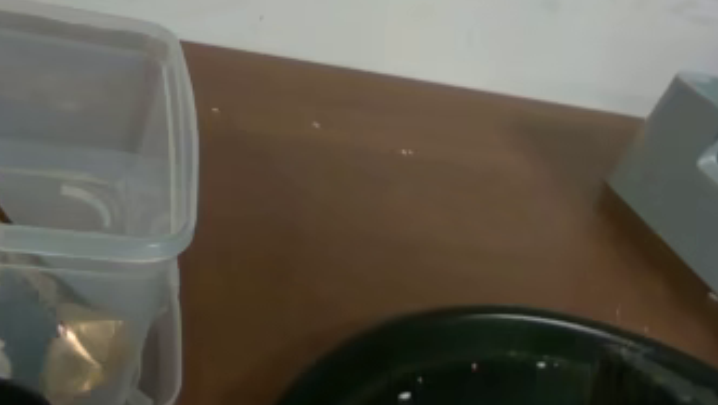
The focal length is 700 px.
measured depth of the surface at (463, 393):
35 cm.
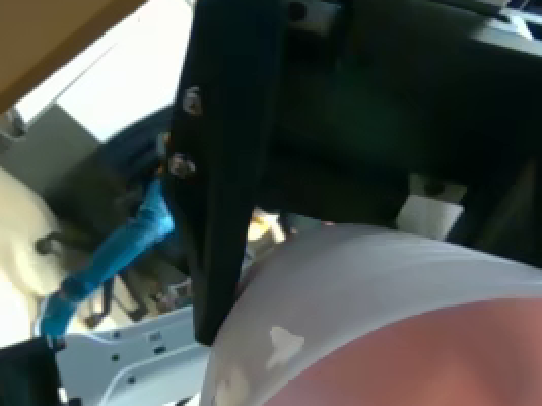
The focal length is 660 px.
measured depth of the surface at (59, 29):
82 cm.
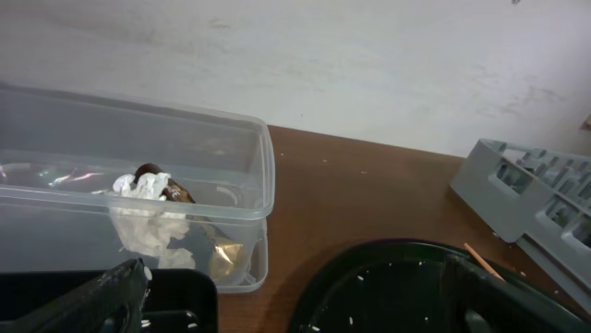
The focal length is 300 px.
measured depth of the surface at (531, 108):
68 cm.
